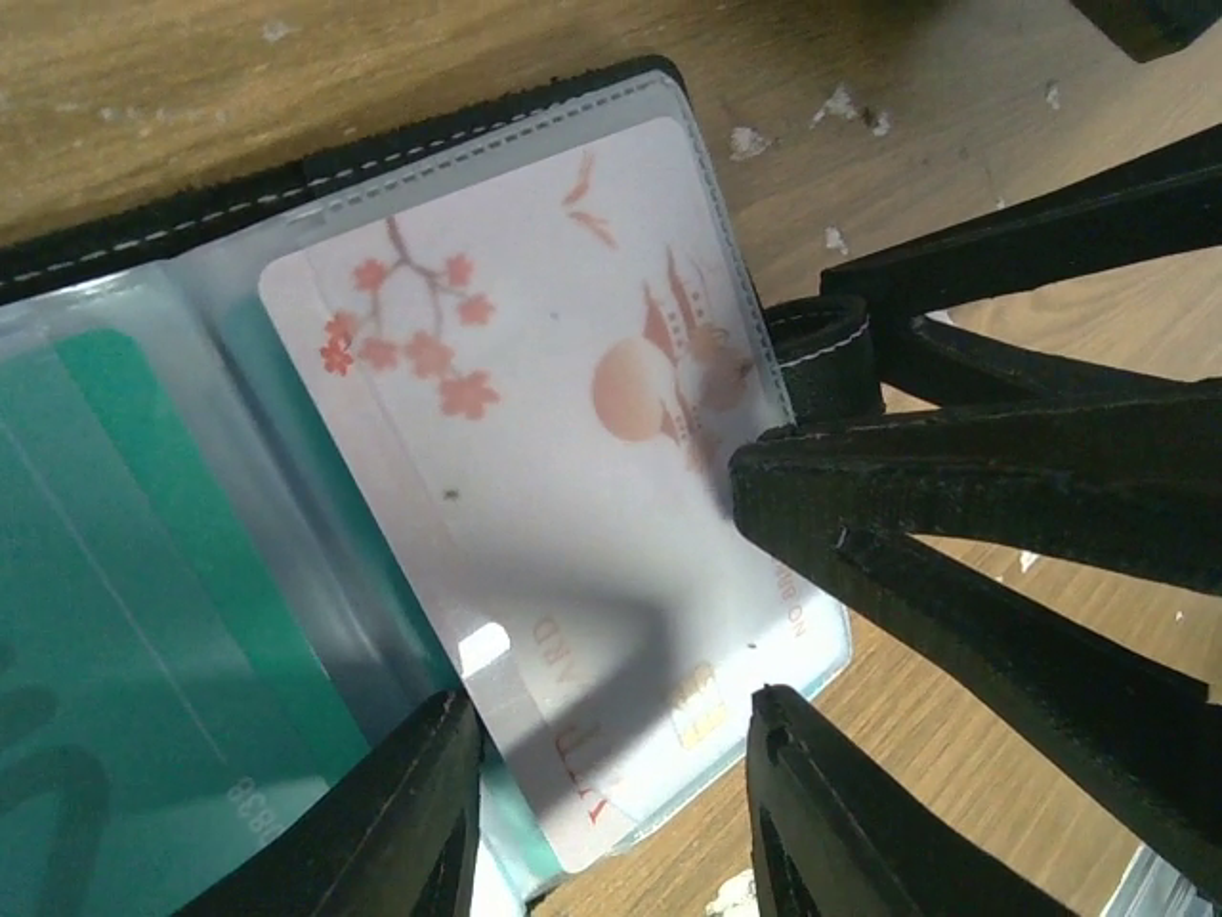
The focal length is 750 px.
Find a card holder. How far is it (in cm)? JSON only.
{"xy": [464, 363], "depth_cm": 8.4}
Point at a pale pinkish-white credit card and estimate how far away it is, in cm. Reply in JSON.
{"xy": [531, 354], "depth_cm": 8.7}
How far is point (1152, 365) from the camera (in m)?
0.220
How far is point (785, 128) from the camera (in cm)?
12.7
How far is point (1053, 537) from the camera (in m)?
0.068
